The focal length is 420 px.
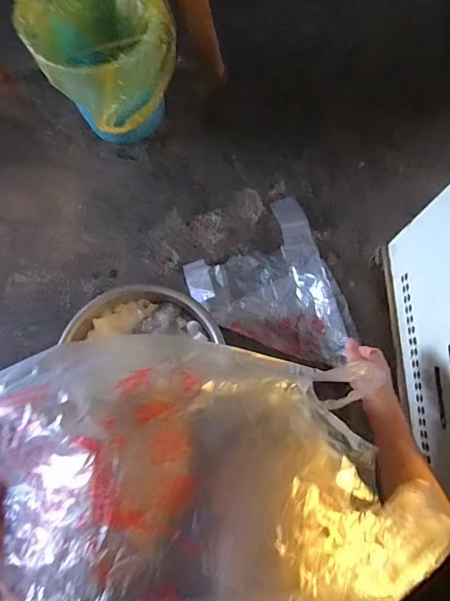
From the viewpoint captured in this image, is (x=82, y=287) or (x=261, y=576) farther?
(x=82, y=287)

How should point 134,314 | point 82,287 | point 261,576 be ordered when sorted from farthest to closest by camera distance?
1. point 82,287
2. point 134,314
3. point 261,576

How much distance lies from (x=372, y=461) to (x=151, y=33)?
767 millimetres

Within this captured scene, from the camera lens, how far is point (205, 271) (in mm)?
911

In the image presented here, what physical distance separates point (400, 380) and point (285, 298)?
0.27 metres

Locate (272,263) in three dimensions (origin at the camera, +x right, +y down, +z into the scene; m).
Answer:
(0.102, -0.081, 0.908)

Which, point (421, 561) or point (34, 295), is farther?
point (34, 295)

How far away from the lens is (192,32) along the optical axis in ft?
2.78

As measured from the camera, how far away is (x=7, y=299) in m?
0.92

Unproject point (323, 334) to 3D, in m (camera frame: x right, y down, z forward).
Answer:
(0.196, 0.065, 0.846)

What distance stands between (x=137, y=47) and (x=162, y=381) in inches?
23.92

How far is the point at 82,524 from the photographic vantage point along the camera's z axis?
0.35 metres

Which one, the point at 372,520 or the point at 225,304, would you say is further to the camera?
the point at 225,304

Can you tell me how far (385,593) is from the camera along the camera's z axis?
0.35 metres

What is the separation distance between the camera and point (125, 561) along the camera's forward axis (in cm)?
34.0

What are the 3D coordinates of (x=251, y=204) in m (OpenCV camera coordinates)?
(0.060, -0.219, 0.944)

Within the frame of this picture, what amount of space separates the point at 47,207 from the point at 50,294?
21.3cm

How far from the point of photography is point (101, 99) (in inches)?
29.88

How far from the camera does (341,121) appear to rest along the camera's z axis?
0.97 metres

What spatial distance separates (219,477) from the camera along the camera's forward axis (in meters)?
0.35

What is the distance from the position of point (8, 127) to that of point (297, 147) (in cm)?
79.6

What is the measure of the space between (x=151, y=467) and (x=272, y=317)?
56.5cm

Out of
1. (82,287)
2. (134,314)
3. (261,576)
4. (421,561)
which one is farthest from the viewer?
(82,287)
